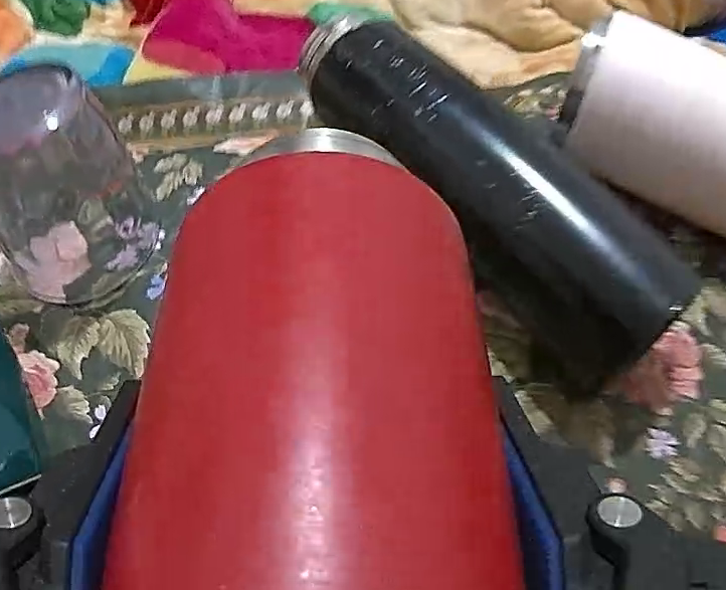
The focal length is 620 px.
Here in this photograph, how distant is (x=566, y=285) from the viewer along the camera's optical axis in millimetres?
199

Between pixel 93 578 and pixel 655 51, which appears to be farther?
pixel 655 51

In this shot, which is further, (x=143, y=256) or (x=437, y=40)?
(x=437, y=40)

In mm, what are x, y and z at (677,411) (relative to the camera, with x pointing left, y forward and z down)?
(-127, 225, 49)

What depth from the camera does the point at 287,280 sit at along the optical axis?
0.094 metres

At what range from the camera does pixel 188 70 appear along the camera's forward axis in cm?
43.6

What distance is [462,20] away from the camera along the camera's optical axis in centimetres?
54.9

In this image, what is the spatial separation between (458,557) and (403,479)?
12mm

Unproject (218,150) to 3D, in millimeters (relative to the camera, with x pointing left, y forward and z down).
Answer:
(70, 289, -70)

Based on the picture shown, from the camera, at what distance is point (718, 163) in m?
0.236

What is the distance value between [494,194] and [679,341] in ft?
0.366

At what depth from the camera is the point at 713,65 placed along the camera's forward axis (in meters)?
0.233

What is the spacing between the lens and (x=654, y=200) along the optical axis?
27.1 centimetres

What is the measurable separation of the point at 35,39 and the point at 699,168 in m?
0.552

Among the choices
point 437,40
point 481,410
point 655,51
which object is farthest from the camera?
point 437,40

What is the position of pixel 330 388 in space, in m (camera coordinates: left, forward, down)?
(0.004, 0.081, 0.012)

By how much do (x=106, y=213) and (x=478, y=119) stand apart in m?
0.149

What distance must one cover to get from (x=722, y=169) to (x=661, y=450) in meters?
0.124

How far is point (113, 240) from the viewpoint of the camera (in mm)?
236

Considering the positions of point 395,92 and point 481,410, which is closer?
point 481,410

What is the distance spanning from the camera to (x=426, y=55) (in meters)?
0.249

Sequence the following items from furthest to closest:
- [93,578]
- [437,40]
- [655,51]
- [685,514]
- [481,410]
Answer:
1. [437,40]
2. [655,51]
3. [685,514]
4. [481,410]
5. [93,578]

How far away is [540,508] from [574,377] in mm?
135
